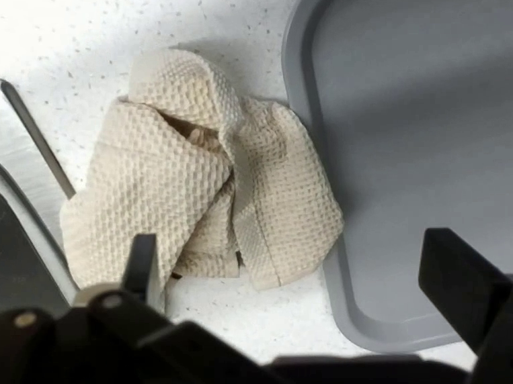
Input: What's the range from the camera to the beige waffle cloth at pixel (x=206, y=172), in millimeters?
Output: About 265 millimeters
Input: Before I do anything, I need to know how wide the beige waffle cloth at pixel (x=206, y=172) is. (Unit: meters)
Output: About 0.138 meters
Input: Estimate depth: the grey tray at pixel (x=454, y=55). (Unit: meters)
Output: About 0.298 meters
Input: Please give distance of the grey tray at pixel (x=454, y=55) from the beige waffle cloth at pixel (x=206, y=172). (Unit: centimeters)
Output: About 17.1 centimeters
